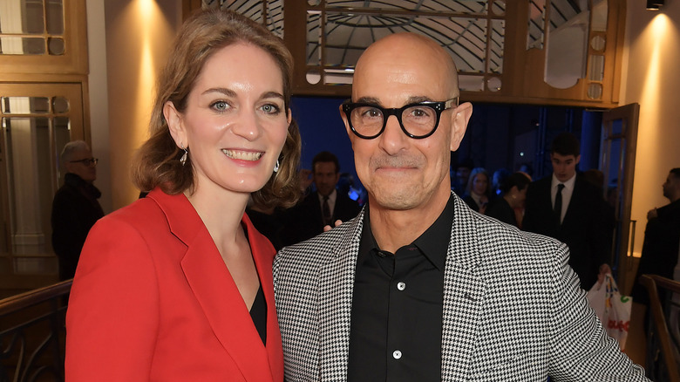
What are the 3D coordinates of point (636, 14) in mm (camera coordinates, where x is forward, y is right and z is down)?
(5340, 3239, -1926)

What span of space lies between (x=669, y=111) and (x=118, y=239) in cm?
537

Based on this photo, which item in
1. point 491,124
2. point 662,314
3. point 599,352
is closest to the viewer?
point 599,352

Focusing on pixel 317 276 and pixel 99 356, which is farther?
pixel 317 276

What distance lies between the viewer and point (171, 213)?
4.16 feet

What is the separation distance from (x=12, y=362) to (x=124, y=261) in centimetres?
373

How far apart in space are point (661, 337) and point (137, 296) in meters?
2.39

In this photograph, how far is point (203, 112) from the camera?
128 cm

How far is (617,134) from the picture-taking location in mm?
5355

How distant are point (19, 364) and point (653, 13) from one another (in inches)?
238

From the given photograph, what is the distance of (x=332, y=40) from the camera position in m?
5.41

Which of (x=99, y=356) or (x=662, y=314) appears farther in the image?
(x=662, y=314)

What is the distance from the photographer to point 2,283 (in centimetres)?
466

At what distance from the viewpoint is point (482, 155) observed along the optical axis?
41.5ft

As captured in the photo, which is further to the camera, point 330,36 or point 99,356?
point 330,36

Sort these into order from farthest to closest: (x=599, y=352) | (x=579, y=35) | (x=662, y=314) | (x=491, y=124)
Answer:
(x=491, y=124) > (x=579, y=35) > (x=662, y=314) > (x=599, y=352)

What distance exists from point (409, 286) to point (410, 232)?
14cm

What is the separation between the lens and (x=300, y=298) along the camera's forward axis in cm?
136

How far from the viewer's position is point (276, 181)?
1727 mm

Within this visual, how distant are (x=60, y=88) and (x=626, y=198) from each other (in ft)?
18.6

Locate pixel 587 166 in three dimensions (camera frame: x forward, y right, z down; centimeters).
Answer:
(935, 472, -47)

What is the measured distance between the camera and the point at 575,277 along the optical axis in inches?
48.8

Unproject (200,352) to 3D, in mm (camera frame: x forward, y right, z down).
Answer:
(1128, -321, 373)
